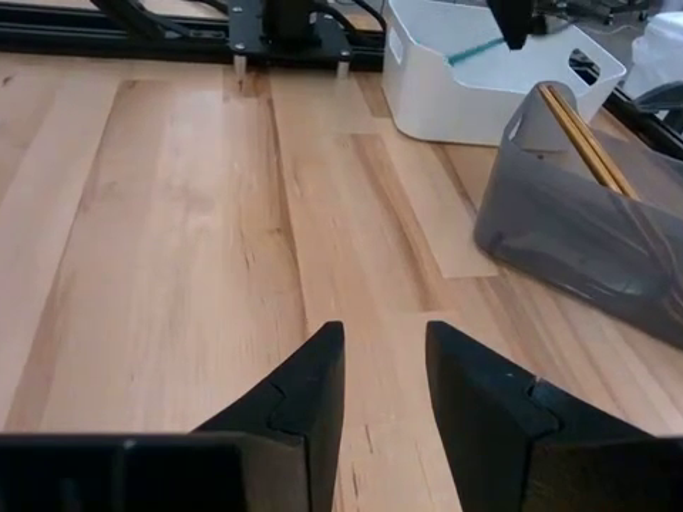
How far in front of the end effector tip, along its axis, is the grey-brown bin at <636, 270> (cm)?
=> Approximately 15.2 centimeters.
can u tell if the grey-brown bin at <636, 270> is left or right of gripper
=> Right.
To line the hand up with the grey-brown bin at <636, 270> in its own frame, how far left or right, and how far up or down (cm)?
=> 15.7 centimeters right / 4.5 centimeters down.
